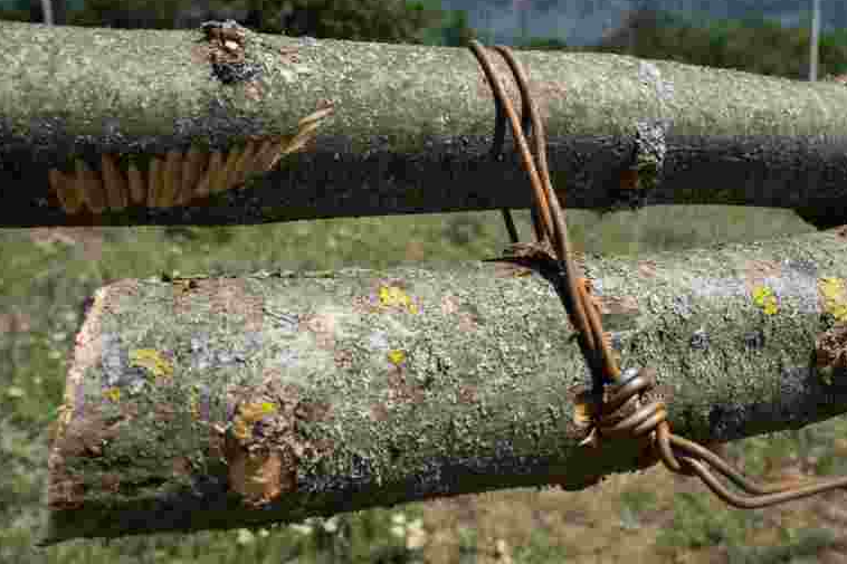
The image puts the wire loop around log at pixel x=596, y=350 at a depth of 52.1 centimeters.
The physical length of the saw-cut mark on bark at pixel x=174, y=172 comes to roughly 13.7 centimeters.
The distance from the saw-cut mark on bark at pixel x=174, y=172 to the wire loop around log at pixel x=596, y=350 is 22.0 centimeters.
